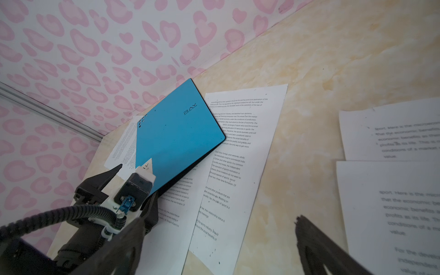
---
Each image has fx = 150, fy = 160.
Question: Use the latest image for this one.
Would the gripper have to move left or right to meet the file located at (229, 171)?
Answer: Right.

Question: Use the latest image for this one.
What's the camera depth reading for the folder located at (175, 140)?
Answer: 36.3 centimetres.

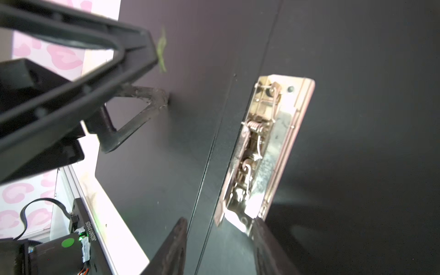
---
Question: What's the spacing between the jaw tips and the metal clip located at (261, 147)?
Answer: 5.3 centimetres.

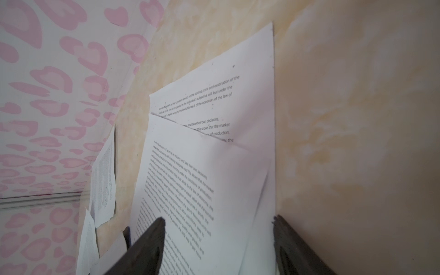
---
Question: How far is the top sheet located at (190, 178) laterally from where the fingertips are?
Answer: Left: 2.8 centimetres.

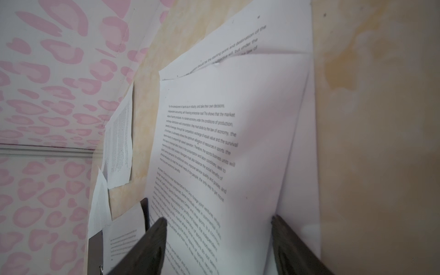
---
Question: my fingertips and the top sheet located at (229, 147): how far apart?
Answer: 5.7 centimetres.

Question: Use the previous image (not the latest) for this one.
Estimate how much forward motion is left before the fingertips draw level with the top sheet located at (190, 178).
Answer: 6.5 centimetres.

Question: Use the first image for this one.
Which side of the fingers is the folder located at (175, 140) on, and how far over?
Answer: Left: 9.6 centimetres.

